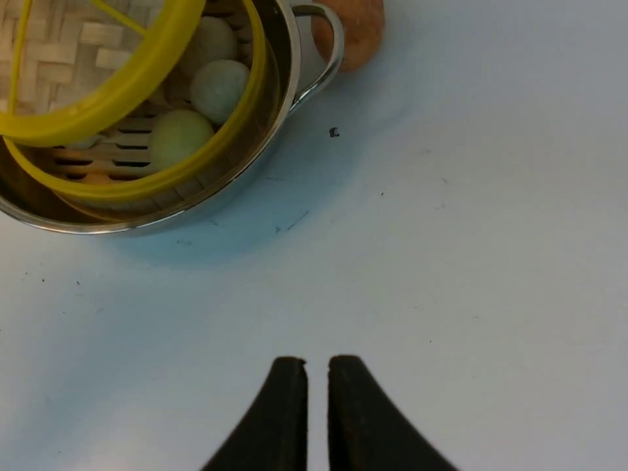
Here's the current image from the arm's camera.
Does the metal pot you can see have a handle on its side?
Yes, there is a looped metal handle on its side.
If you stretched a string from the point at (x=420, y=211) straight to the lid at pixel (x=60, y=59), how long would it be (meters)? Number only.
0.267
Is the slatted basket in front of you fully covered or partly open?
Partly open
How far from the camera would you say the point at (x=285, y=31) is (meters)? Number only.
0.449
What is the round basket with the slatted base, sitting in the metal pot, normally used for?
It is normally used for steaming food.
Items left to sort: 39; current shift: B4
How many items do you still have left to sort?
39 items
